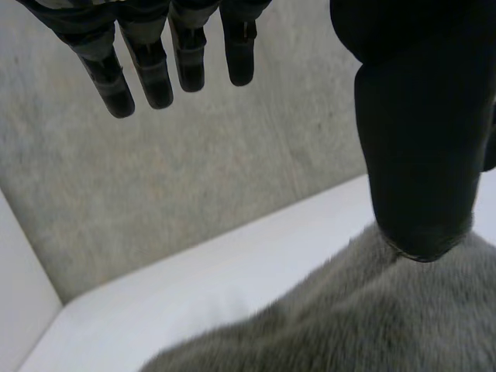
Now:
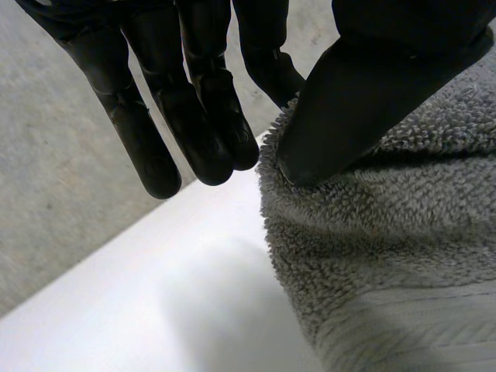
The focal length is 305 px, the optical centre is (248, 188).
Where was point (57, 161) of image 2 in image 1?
[217, 165]
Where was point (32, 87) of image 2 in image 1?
[216, 115]
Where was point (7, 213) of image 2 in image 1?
[181, 193]
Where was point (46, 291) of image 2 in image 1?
[190, 251]
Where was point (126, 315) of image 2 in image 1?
[256, 271]
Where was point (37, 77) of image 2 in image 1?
[220, 110]
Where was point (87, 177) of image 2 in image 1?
[232, 180]
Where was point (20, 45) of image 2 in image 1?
[217, 89]
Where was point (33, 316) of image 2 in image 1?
[185, 263]
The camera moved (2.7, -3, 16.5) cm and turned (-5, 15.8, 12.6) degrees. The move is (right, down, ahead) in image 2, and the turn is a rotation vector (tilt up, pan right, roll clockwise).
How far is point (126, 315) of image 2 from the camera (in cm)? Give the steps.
Match in image 1: (256, 271)
Lens distortion: small
Without the rotation = (256, 271) rotated by (5, -15.8, -12.6) degrees = (187, 250)
Parallax in y = 250 − 315 = -65 px
Pixels from centre = 250 − 188 = 62 px
Depth = (focal length × move down − pixels from centre × move ahead) ÷ parallax = (305 × (-3) − 62 × 16.5) ÷ (-65) = (-915 − 1023) ÷ (-65) = -1938 ÷ (-65) = 29.8 cm
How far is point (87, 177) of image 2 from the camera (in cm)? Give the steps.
Match in image 1: (232, 180)
Lens distortion: small
Without the rotation = (232, 180) rotated by (5, -15.8, -12.6) degrees = (140, 166)
Parallax in x = 140 − 87 = 53 px
Pixels from centre = 140 − 248 = -108 px
Depth = (focal length × move right − pixels from centre × move ahead) ÷ parallax = (305 × 2.7 − (-108) × 16.5) ÷ 53 = (823.5 − (-1782)) ÷ 53 = 2605.5 ÷ 53 = 49.2 cm
